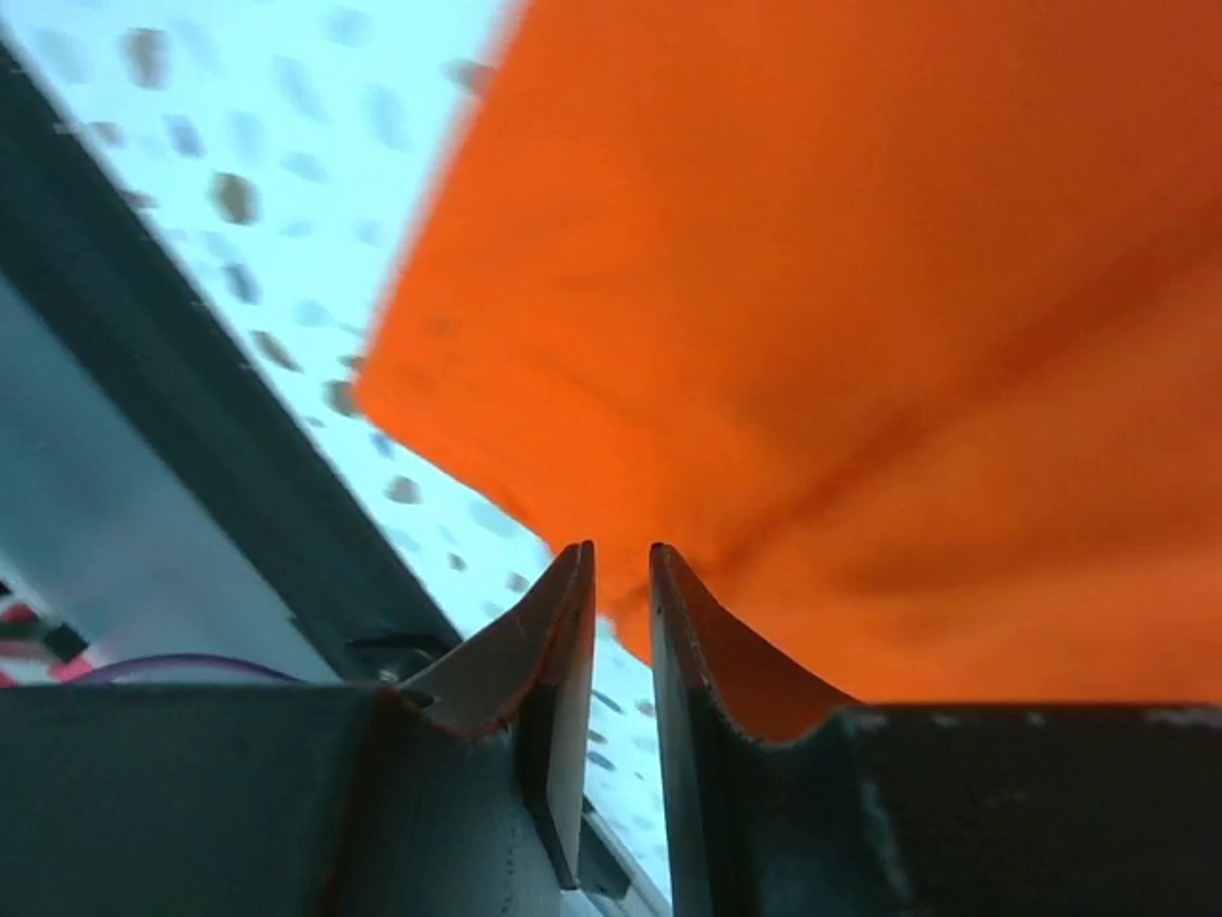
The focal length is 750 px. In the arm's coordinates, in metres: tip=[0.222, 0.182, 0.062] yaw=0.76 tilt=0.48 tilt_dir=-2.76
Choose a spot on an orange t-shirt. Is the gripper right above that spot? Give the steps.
Orange t-shirt: pixel (825, 297)
Spot straight below the gripper: (716, 412)
Gap right in the image ≈ 0.022 m
Gap up in the image ≈ 0.037 m
Image right, in the arm's axes = (cos(yaw), sin(yaw)) = (cos(0.76), sin(0.76)) = (0.725, 0.689)
Image up, in the arm's axes = (-sin(yaw), cos(yaw)) = (-0.689, 0.725)
Move = gap right × image right + gap up × image up = 0.022 × (0.725, 0.689) + 0.037 × (-0.689, 0.725) = (-0.010, 0.042) m
Target = tip + move = (0.222, 0.182) + (-0.010, 0.042) = (0.212, 0.224) m
Distance to move = √((-0.010)² + 0.042²) = 0.043 m
Lined up (within 0.02 m)? 0.043 ≥ 0.02, so no
